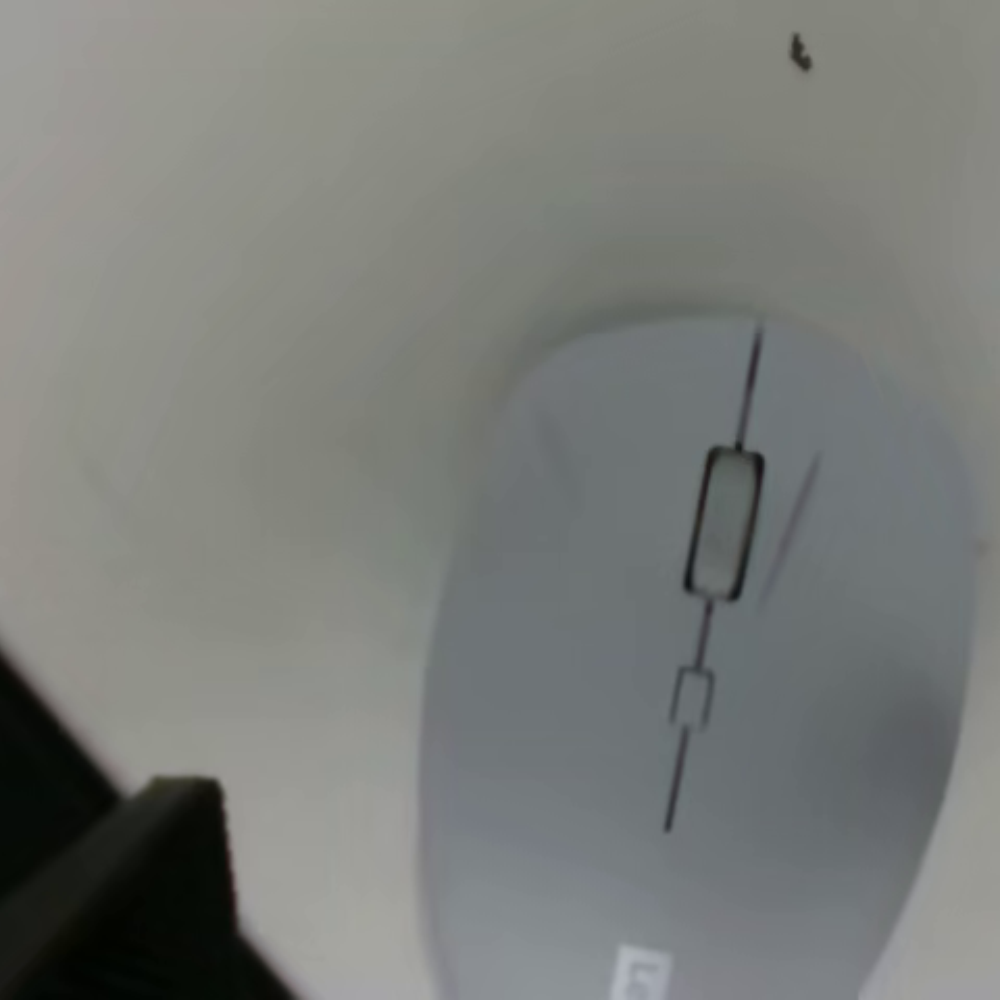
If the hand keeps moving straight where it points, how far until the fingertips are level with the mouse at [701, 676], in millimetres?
about 38 millimeters

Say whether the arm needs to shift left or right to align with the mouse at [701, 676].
right

